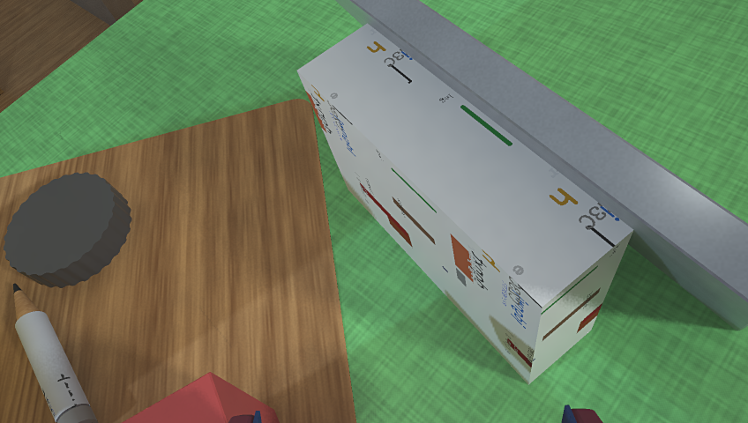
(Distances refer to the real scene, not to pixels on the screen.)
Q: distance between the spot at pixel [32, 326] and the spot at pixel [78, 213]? around 5.5cm
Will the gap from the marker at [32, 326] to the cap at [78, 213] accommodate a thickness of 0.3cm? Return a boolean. true
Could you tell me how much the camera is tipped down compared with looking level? around 57 deg
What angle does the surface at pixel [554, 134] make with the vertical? around 65 deg
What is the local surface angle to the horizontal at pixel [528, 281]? around 0 deg
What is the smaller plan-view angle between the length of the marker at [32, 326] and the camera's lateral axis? around 50 deg
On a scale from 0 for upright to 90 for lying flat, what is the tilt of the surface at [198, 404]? around 90 deg
